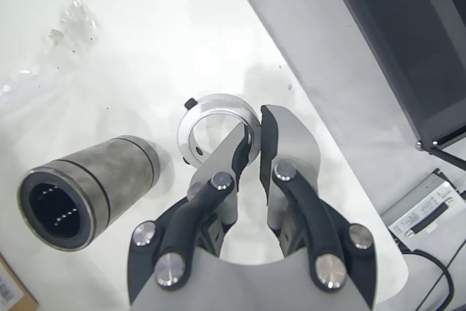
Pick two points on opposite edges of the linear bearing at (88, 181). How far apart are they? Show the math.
Real span ~ 4.8 cm
Edges: (76, 152), (107, 227)
Span in pixels = sqrt((107 - 76)**2 + (227 - 152)**2) = 81 px
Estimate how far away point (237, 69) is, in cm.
15.2
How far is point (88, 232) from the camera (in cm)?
10.9
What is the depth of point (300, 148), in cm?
9.6
